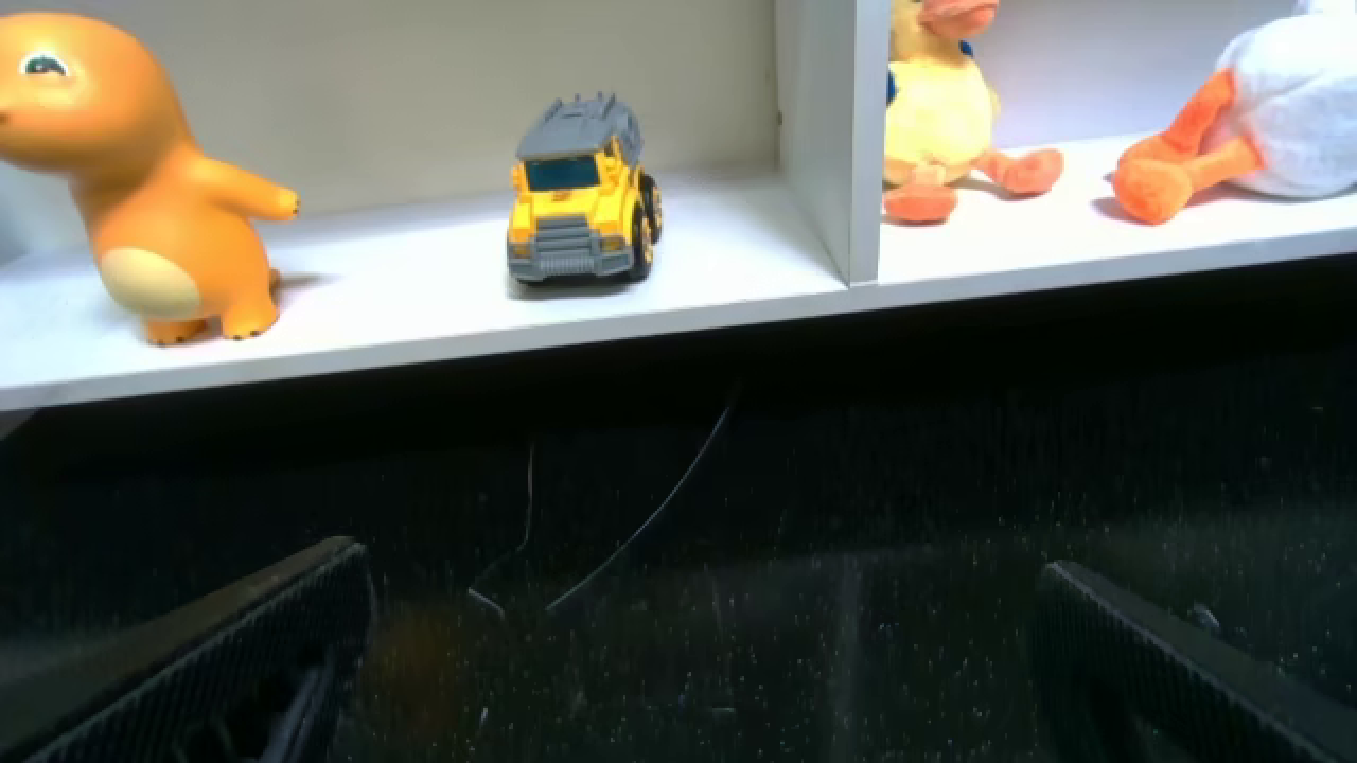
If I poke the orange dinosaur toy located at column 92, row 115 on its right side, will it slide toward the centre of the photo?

no

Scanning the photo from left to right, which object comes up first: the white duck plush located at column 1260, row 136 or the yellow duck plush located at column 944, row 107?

the yellow duck plush

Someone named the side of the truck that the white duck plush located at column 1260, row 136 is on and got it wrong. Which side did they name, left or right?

left

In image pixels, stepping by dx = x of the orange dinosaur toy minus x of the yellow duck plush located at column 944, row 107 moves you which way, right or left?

left

